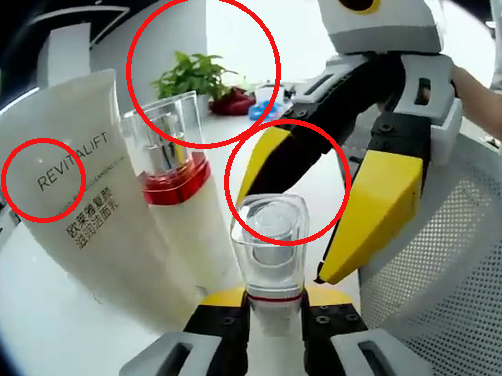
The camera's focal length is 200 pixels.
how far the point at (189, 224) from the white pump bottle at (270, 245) 0.048 m
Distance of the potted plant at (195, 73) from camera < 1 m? Yes
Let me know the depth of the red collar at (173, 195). 0.088 m
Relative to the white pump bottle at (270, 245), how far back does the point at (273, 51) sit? 1.642 m
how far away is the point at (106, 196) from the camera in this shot 0.055 m
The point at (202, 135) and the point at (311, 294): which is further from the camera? The point at (202, 135)
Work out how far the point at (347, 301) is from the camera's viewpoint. 0.076 m
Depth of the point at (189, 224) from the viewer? 0.094 m
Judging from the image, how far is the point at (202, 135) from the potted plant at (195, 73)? 0.367 m
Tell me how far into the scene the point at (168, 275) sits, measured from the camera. 0.080 m
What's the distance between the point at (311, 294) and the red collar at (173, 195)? 0.086 m
